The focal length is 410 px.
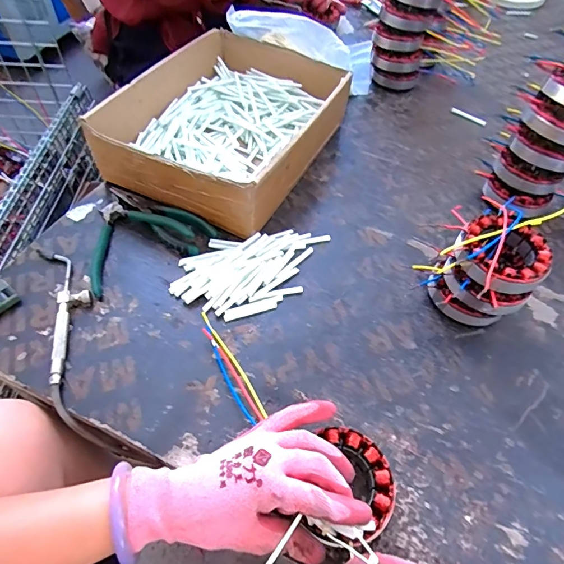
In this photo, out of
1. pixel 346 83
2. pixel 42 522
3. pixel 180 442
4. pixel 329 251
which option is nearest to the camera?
pixel 42 522

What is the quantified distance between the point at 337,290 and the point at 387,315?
6.3 centimetres

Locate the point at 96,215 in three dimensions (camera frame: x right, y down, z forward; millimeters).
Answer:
(-233, -83, 516)

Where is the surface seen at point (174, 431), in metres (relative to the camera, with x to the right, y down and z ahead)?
(-0.097, 0.136, 0.372)

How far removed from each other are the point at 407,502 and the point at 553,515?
12.3 centimetres

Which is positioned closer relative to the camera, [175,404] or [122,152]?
[175,404]

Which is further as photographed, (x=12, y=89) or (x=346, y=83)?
(x=12, y=89)

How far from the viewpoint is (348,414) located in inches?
15.45

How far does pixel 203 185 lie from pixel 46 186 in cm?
66.8

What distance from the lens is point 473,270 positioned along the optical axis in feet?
1.321

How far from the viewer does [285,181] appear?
528 mm

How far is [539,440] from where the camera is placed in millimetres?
387

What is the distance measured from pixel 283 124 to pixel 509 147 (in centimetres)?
31.5

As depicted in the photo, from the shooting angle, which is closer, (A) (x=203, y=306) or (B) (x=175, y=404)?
(B) (x=175, y=404)

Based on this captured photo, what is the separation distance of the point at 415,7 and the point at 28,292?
2.321 feet

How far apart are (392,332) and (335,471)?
18.0 centimetres

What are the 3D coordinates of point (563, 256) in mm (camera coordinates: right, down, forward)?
(361, -33, 527)

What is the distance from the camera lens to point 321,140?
591mm

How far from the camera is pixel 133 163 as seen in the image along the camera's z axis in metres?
0.570

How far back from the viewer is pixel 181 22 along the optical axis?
2.911ft

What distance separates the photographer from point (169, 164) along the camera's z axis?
1.492 feet

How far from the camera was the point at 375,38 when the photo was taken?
2.306ft

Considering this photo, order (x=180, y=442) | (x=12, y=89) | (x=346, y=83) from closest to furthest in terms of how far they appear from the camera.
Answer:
(x=180, y=442)
(x=346, y=83)
(x=12, y=89)
